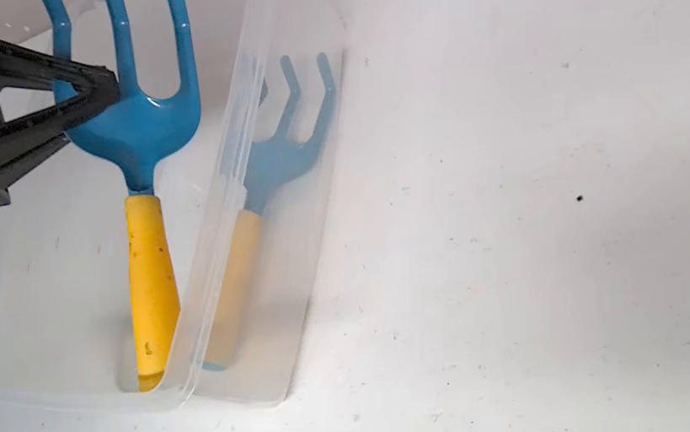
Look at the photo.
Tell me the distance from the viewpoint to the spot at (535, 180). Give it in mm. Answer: 320 millimetres
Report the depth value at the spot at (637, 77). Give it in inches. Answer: 12 inches
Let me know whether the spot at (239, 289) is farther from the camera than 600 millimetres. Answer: Nope
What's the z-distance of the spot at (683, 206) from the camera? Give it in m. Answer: 0.27 metres
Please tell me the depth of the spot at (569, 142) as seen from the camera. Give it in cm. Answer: 32 centimetres
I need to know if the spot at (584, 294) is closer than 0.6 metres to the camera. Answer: Yep
